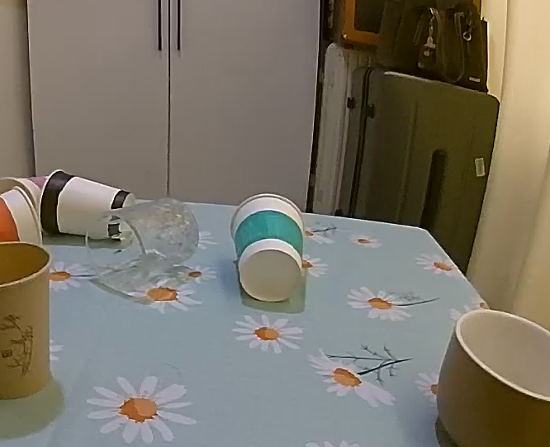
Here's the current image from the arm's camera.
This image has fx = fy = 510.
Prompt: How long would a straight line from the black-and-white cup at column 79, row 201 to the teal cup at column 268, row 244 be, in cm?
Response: 23 cm

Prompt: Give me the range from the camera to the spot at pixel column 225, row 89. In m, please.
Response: 1.75 m

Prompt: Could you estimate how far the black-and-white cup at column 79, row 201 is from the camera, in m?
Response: 0.52 m

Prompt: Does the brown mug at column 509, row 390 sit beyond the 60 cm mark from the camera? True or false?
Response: False

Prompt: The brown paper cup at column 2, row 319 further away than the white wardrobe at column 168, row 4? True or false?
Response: False

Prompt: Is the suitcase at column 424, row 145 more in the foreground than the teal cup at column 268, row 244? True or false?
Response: False

